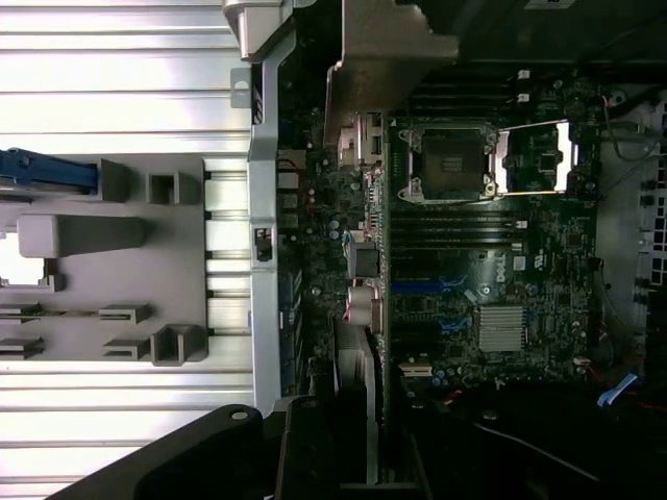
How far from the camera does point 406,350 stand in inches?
15.81

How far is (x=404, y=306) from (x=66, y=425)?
0.376m

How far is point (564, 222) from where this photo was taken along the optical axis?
39.3 cm

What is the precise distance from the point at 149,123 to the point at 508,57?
0.343m

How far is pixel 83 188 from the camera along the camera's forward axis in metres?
0.354

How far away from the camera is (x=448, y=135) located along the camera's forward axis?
0.384 meters

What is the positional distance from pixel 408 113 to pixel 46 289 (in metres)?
0.388

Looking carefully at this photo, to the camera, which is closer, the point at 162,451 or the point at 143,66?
the point at 162,451

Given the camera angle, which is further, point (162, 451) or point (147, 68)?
point (147, 68)

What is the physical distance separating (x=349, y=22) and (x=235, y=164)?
0.334 meters

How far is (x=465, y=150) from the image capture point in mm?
383

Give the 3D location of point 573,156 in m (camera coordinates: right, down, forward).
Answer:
(0.198, -0.081, 0.334)

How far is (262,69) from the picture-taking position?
9.86 inches

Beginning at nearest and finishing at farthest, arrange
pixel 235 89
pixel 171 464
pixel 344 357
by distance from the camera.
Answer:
pixel 171 464 < pixel 344 357 < pixel 235 89

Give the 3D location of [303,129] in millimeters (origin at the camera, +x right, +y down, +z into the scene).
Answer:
(-27, -118, 384)

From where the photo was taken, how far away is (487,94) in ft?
1.242

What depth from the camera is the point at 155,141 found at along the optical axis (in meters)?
0.403

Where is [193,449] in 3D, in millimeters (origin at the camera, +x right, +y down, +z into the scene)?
(-29, 41, 86)

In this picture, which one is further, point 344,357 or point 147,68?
point 147,68

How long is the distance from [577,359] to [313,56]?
1.254ft

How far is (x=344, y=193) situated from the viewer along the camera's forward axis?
0.389 metres

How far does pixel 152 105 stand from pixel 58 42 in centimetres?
11.0

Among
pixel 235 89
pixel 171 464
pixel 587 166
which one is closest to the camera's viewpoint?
pixel 171 464
